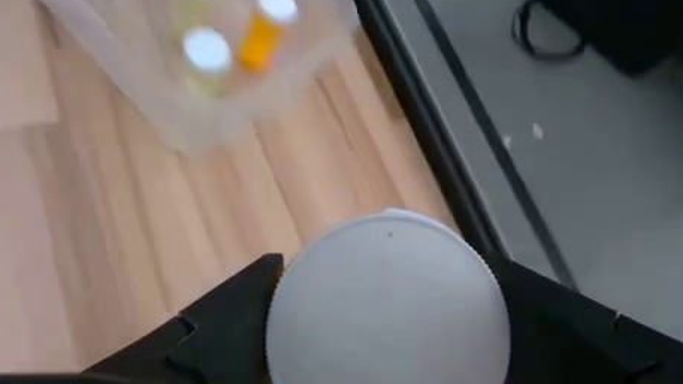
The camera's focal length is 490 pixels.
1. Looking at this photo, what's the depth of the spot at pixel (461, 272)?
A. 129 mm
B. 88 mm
B
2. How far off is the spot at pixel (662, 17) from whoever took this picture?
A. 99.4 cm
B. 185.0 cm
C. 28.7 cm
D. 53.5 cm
B
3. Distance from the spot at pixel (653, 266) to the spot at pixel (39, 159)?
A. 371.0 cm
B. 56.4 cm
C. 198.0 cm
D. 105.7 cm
C
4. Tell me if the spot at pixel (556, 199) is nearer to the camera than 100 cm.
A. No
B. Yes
A
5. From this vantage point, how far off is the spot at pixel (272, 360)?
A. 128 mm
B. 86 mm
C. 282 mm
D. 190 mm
B
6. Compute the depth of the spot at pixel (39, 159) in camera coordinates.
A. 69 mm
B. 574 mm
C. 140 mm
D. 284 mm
D
